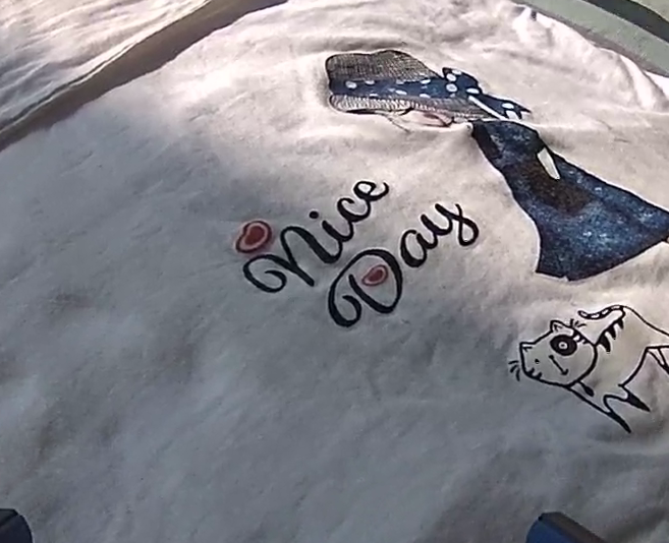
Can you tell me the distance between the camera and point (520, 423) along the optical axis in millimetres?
201

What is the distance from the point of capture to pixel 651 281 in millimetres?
246

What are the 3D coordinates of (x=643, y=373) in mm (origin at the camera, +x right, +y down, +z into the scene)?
(95, 30, 217)

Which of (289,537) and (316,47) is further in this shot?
(316,47)

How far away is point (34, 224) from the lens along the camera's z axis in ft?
0.794

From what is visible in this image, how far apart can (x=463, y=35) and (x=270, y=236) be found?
0.579 feet

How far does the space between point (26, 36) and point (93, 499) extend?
0.803ft

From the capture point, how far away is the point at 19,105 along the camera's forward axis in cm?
28.2

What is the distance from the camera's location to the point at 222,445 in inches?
7.42

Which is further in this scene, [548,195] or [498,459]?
[548,195]

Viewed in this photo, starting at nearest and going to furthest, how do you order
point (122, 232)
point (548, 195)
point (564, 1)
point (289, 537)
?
point (289, 537) < point (122, 232) < point (548, 195) < point (564, 1)

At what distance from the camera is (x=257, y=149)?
0.272 m

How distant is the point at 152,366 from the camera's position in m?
0.206

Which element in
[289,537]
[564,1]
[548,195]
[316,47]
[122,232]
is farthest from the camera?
[564,1]

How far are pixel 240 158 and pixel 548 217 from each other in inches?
4.39

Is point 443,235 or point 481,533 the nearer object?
point 481,533

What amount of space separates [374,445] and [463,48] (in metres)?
0.225

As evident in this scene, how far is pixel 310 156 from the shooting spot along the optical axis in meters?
0.273

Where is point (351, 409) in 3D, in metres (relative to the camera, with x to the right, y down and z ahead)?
(0.005, 0.037, 0.200)

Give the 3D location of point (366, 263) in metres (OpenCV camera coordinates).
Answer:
(0.010, -0.002, 0.240)

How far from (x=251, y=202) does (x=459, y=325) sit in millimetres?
82

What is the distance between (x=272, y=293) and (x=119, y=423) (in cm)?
6.2

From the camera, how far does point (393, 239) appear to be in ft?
0.808
